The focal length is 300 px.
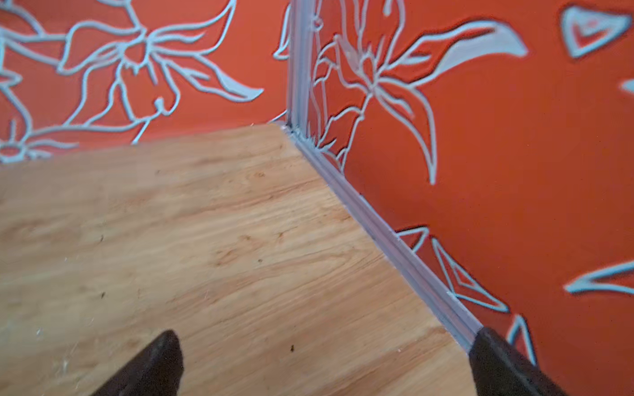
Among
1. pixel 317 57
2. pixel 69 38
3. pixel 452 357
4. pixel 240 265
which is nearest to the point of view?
pixel 452 357

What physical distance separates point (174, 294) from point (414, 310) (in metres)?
0.241

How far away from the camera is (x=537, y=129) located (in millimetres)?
255

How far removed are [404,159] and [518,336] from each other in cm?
22.6

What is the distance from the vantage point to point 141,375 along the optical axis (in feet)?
0.262

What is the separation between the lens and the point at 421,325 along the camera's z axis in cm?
30.3

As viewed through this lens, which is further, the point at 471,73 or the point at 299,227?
the point at 299,227

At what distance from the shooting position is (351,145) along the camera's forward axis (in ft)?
1.692

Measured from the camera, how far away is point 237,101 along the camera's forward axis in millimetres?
584

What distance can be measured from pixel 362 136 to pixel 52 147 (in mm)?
493

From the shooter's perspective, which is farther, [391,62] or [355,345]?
[391,62]

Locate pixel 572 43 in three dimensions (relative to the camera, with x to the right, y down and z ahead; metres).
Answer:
(0.197, -0.112, 0.216)

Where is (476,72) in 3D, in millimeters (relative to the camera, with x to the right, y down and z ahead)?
(160, -119, 288)

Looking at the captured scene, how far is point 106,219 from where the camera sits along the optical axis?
37.5 centimetres

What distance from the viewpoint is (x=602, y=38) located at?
201mm

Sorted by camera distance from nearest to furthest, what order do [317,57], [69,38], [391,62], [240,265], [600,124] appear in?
[600,124] < [240,265] < [391,62] < [69,38] < [317,57]

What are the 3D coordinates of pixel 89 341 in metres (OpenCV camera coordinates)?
(-0.192, 0.112, 0.272)

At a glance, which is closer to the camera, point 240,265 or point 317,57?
point 240,265

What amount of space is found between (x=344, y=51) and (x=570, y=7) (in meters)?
0.312

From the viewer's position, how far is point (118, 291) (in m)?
0.308

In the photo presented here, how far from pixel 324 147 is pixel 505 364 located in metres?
0.541

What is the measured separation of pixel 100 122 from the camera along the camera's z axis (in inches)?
19.55

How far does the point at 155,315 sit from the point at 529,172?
0.366m
